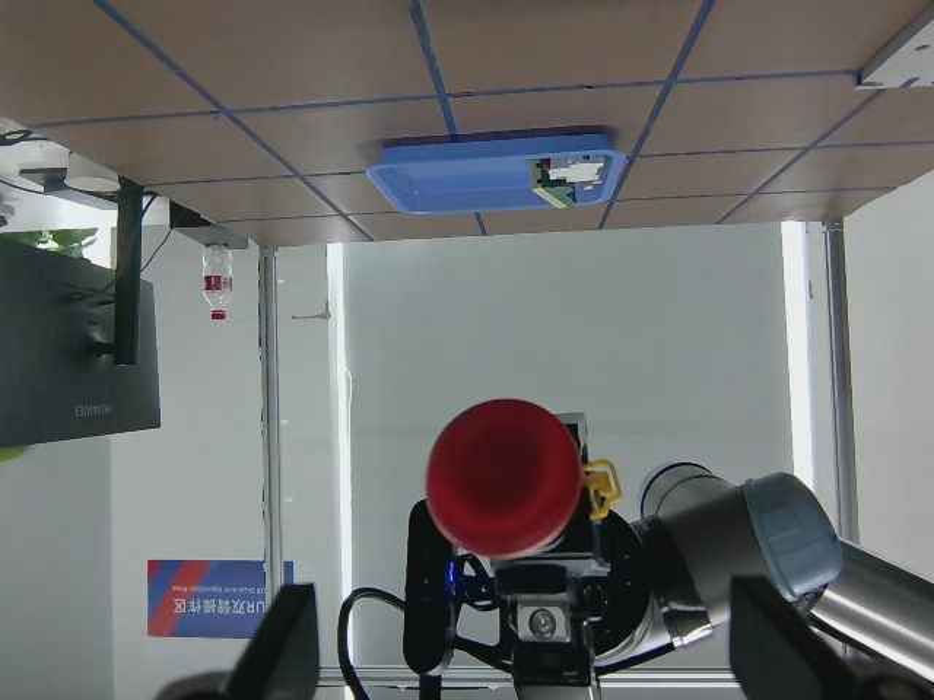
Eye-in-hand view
In the gripper's camera frame, the direction toward the red cap located at (502, 476) is up.
Measured along the approach axis, the fingertips are short of the red cap located at (502, 476) by 5 centimeters.
